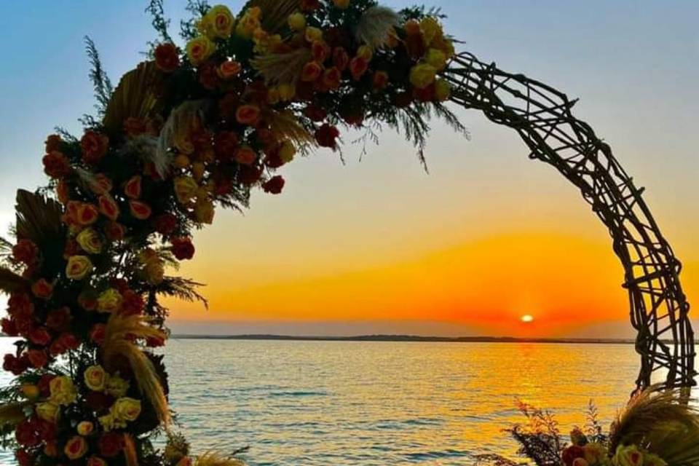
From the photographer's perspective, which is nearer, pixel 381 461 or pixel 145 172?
pixel 145 172

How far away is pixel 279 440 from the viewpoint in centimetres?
2134

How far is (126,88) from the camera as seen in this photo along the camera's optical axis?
258cm

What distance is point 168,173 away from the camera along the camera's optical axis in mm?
2553

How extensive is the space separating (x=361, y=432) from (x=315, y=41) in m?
22.3

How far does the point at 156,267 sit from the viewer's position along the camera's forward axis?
261cm

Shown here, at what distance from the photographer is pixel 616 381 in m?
48.5

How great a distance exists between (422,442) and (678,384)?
19751 mm

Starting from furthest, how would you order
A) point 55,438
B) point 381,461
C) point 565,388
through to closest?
point 565,388 → point 381,461 → point 55,438

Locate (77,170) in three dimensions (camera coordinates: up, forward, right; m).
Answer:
(0.22, 2.51, -0.96)

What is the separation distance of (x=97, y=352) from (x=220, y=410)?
27.5 meters

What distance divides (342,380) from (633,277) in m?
45.6

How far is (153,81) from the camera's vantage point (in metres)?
2.57

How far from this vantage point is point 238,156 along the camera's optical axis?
8.48ft

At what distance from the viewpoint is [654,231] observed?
2.78 m

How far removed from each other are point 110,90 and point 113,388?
1.12 metres

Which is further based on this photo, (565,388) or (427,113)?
(565,388)

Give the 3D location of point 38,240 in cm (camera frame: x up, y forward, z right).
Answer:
(-3, 254, -110)

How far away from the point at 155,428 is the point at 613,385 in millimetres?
46980

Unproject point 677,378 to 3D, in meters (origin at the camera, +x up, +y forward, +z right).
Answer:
(-0.57, 2.79, 1.28)

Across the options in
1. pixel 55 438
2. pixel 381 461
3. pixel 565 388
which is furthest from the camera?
pixel 565 388

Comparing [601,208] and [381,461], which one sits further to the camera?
[381,461]

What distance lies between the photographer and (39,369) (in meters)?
2.49
